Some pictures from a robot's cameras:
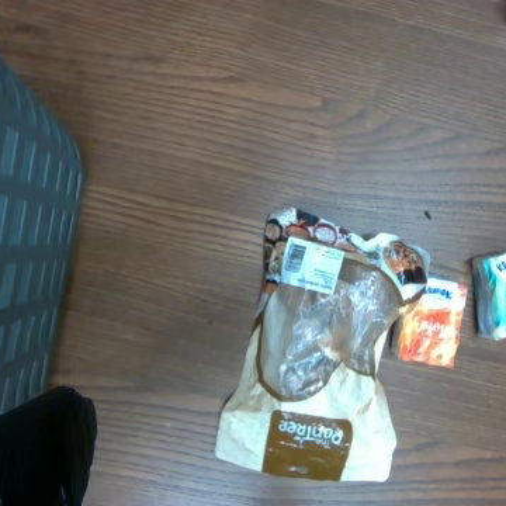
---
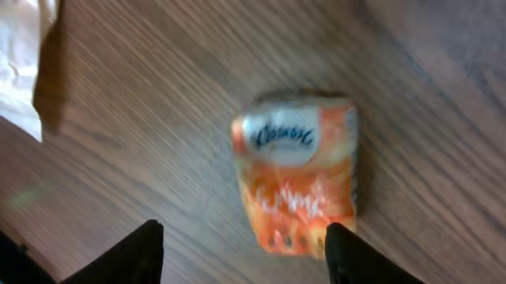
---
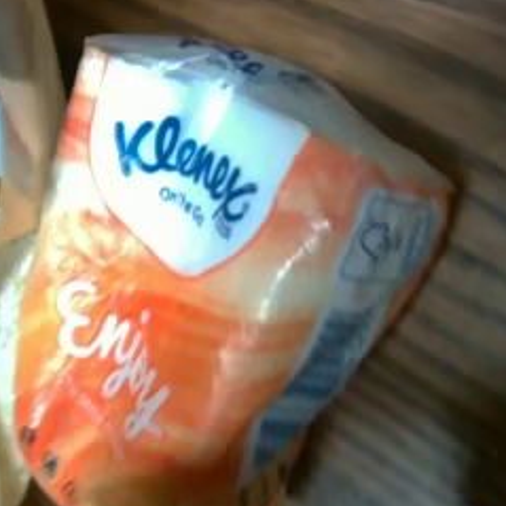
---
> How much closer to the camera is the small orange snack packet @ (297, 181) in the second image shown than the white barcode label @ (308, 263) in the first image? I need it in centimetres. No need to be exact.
26 centimeters.
